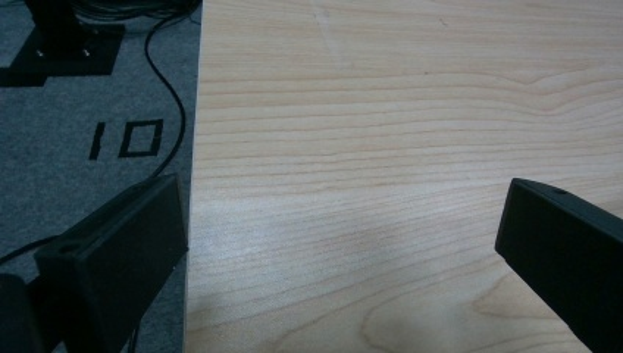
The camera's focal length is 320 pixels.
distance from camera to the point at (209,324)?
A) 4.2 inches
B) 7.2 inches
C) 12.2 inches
A
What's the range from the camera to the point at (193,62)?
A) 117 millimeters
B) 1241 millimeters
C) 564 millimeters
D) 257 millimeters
B
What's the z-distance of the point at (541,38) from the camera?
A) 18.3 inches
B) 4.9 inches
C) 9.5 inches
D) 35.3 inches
C
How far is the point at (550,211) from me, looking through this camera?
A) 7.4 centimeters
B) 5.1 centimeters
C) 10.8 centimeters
A
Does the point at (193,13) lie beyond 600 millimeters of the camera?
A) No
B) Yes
B
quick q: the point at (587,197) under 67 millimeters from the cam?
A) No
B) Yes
A
